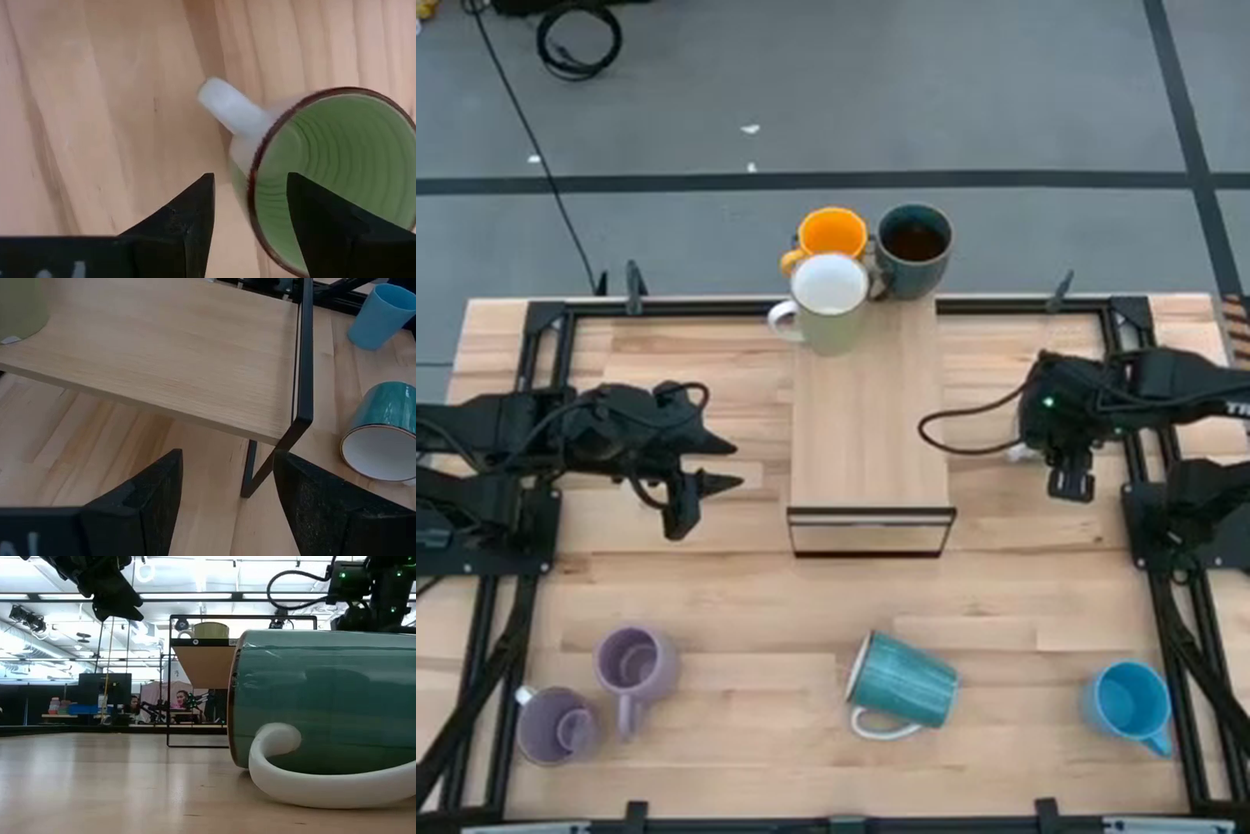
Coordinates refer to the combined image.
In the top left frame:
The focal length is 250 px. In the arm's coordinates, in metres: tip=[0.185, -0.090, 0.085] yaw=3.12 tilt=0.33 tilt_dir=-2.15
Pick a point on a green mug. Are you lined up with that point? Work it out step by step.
Green mug: at (341, 180)
Going straight down, the gripper lands at: (221, 151)
Gap right in the image: about 0.067 m
Gap up in the image: about -0.012 m
Image right, in the arm's axes = (cos(yaw), sin(yaw)) = (cos(3.12), sin(3.12)) = (-1.000, 0.022)
Image up, in the arm's axes = (-sin(yaw), cos(yaw)) = (-0.022, -1.000)
Move = gap right * image right + gap up * image up = 0.067 * (-1.000, 0.022) + (-0.012) * (-0.022, -1.000) = (-0.067, 0.013) m
Goal = tip + move = (0.185, -0.090) + (-0.067, 0.013) = (0.118, -0.077) m
Length of the move = sqrt((-0.067)^2 + 0.013^2) = 0.068 m
Lined up (within 0.02 m)? 0.068 >= 0.02, so no
